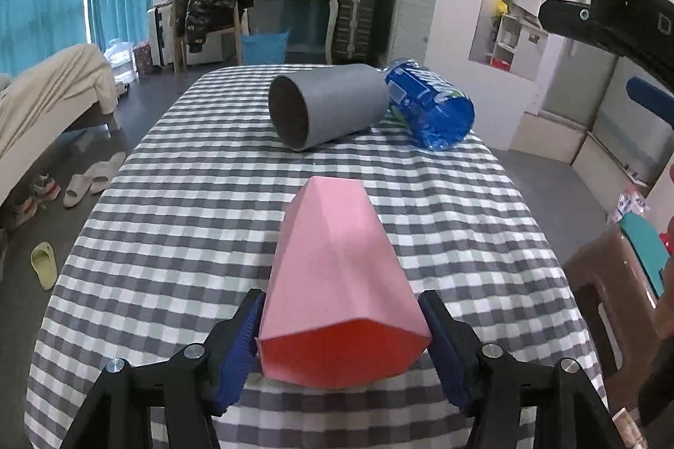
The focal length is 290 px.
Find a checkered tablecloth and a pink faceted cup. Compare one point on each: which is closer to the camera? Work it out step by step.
Checkered tablecloth: pixel (188, 205), depth ≈ 19.7 cm
Pink faceted cup: pixel (339, 275), depth ≈ 9.8 cm
Compare the depths: 9.8 < 19.7
Answer: pink faceted cup
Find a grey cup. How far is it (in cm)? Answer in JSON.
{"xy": [326, 104], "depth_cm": 22.1}
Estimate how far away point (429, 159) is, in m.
0.262
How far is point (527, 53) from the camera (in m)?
0.975
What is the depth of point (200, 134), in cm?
26.8
